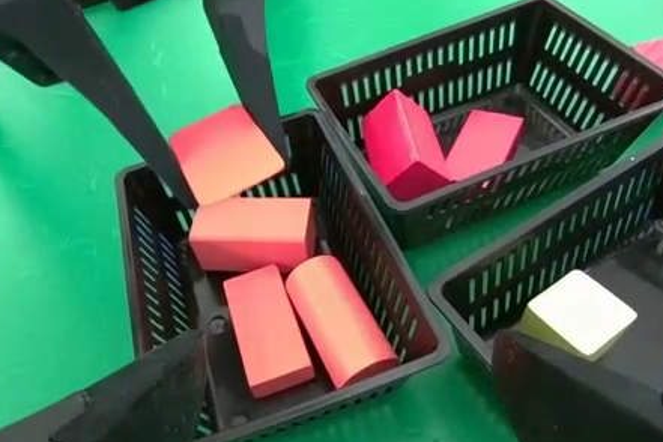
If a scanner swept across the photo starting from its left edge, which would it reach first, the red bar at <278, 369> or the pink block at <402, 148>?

the red bar

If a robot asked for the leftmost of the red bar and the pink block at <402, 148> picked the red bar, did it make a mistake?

no

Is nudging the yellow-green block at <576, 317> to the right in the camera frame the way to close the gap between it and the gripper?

no

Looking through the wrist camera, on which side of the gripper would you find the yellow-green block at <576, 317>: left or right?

right

